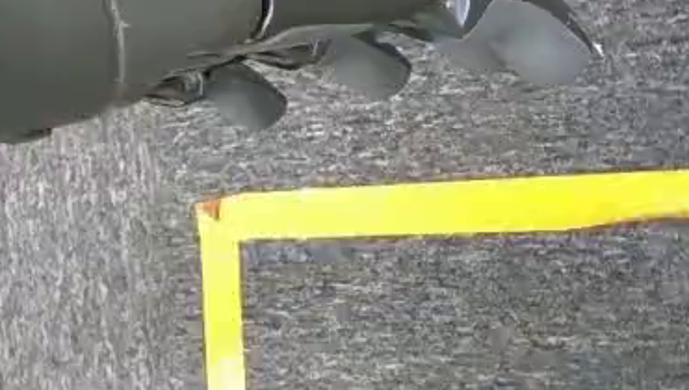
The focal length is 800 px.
- Estimate the distance from the camera to point (x=112, y=309). (in cm) Number only.
= 81.2
- Is it the case that point (x=563, y=236) lies farther from the camera than point (x=10, y=171)? (Y/N)
= N.
- what is distance of point (x=340, y=112) to the camera
(in cm) Number only.
= 69.5
- Looking at this photo, what's the depth of point (x=62, y=299), in cm? Number only.
= 84.0
- Depth of point (x=201, y=207) from the viewer, in cm? Number only.
= 76.1
